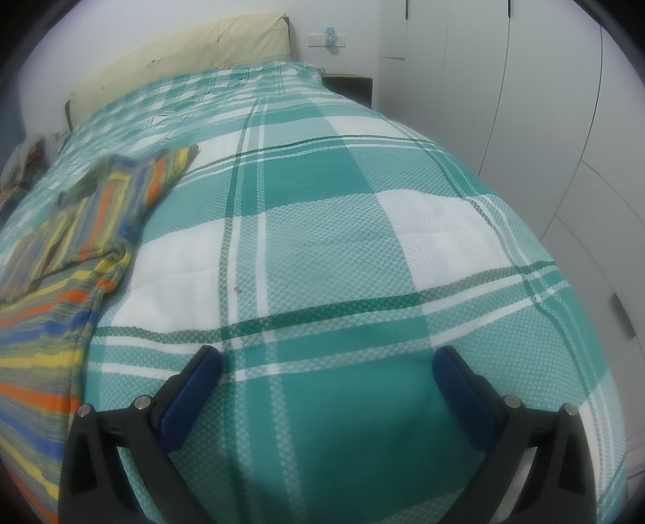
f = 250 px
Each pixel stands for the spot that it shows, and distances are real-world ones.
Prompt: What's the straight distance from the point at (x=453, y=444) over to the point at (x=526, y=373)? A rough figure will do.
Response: Around 5 cm.

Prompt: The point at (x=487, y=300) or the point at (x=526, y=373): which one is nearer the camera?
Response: The point at (x=526, y=373).

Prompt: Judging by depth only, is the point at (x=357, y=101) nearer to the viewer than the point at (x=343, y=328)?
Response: Nope.

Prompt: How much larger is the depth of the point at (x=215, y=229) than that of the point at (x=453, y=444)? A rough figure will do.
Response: Around 7 cm.

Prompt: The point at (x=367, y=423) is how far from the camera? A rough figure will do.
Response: Around 8 cm.

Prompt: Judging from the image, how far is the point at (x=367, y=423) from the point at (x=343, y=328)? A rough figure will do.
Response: Around 4 cm.

